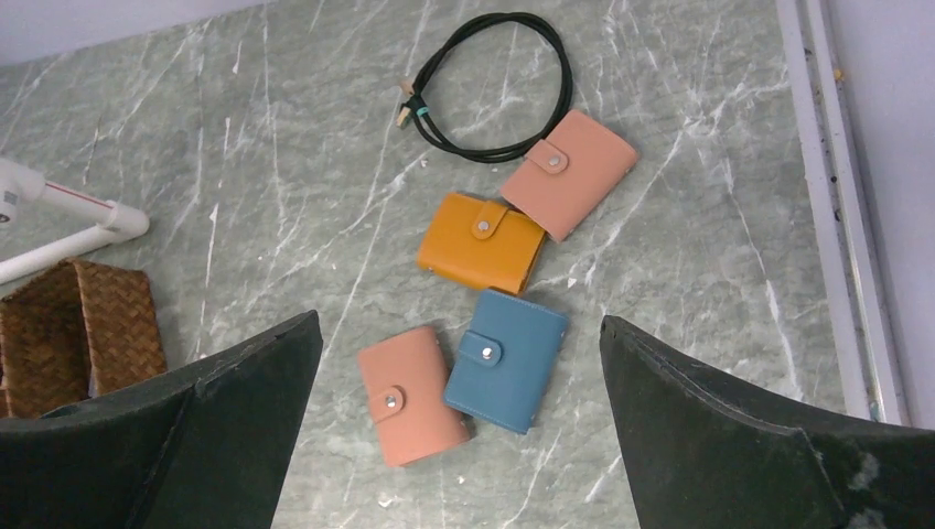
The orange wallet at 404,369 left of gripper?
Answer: Yes
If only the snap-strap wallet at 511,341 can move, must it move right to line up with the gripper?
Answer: No
